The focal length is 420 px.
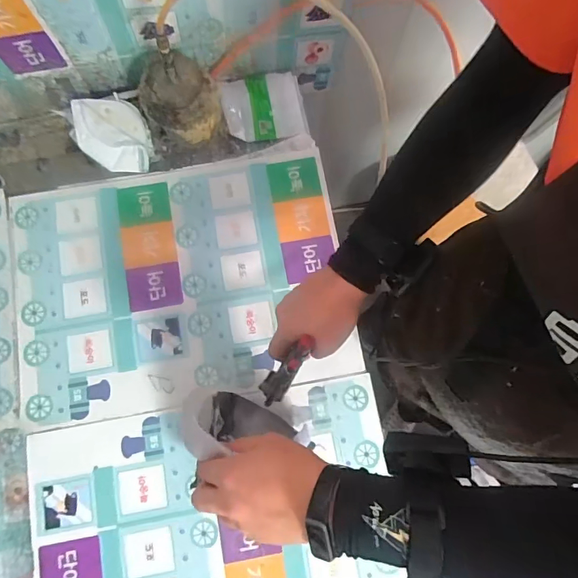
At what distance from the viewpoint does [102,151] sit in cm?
70.5

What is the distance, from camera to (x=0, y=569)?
2.022 ft

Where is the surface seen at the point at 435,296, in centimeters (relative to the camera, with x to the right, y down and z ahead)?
(17.7, 0.9, 50.8)

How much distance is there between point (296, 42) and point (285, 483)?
0.694m

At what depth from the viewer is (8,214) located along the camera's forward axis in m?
0.705

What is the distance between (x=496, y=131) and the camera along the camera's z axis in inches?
16.15

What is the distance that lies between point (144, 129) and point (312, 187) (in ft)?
0.993

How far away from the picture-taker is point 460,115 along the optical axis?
1.346 ft

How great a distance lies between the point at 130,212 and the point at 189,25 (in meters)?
0.306

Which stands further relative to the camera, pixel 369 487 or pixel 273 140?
pixel 273 140

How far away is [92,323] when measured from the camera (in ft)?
2.222

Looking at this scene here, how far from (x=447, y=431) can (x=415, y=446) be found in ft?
1.136

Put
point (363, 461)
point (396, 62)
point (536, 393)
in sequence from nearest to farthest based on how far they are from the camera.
1. point (536, 393)
2. point (363, 461)
3. point (396, 62)

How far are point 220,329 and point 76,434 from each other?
0.880 ft

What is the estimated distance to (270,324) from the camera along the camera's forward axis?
2.244 feet

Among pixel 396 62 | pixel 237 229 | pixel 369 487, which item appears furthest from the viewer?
pixel 396 62

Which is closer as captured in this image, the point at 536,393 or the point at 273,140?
the point at 536,393

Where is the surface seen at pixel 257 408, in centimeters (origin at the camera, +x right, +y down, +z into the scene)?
(-4.8, 18.3, 64.6)

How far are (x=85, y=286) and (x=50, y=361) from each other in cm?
12.9

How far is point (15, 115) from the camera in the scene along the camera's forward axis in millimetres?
734

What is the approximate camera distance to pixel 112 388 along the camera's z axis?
66.2 cm

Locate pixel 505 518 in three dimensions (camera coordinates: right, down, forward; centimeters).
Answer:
(15.6, 16.6, 30.5)

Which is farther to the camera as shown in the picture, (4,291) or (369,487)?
(4,291)
